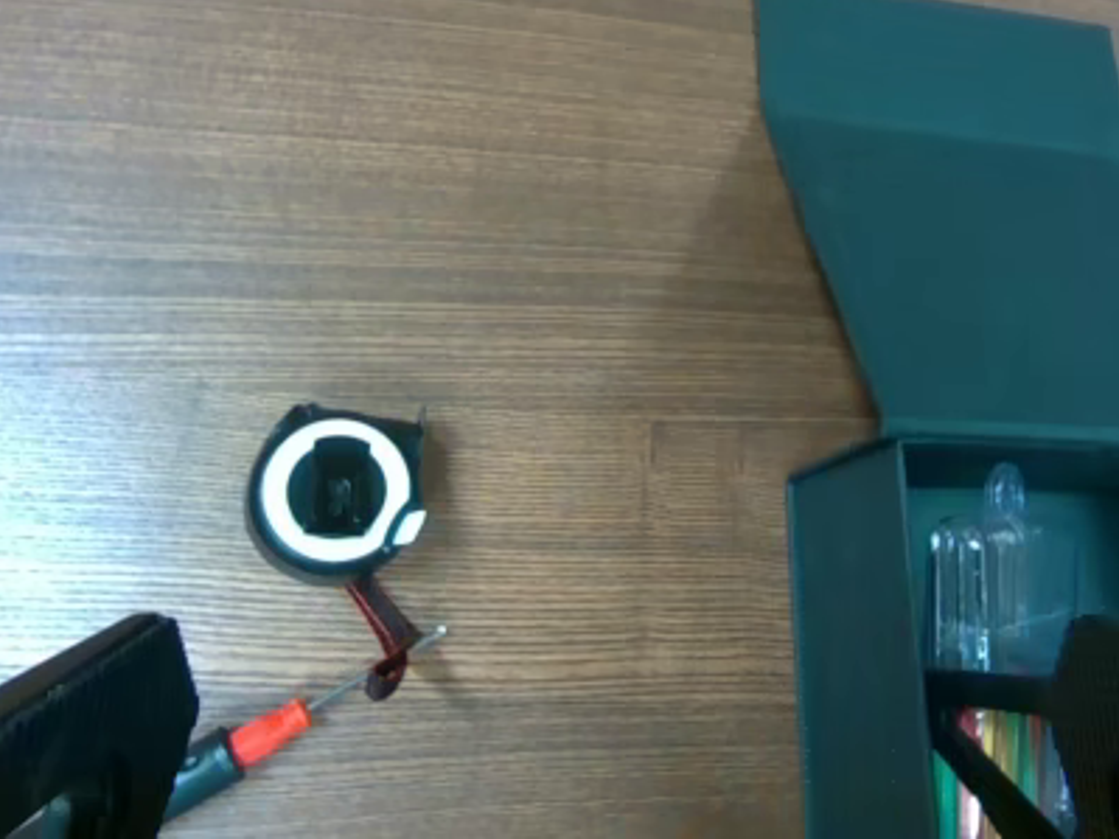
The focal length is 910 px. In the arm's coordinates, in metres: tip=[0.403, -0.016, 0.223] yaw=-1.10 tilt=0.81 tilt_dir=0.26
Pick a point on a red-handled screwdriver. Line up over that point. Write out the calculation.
Red-handled screwdriver: at (228, 750)
Where the gripper would land: (473, 649)
Gap right in the image: about -0.074 m
Gap up in the image: about -0.030 m
Image right, in the arm's axes = (cos(yaw), sin(yaw)) = (cos(-1.10), sin(-1.10)) = (0.454, -0.891)
Image up, in the arm's axes = (-sin(yaw), cos(yaw)) = (0.891, 0.454)
Move = gap right * image right + gap up * image up = -0.074 * (0.454, -0.891) + (-0.030) * (0.891, 0.454) = (-0.060, 0.052) m
New position = tip + move = (0.403, -0.016) + (-0.060, 0.052) = (0.343, 0.036) m
Distance to move = sqrt((-0.060)^2 + 0.052^2) = 0.079 m
Lined up before moving (within 0.02 m)? 0.079 >= 0.02, so no
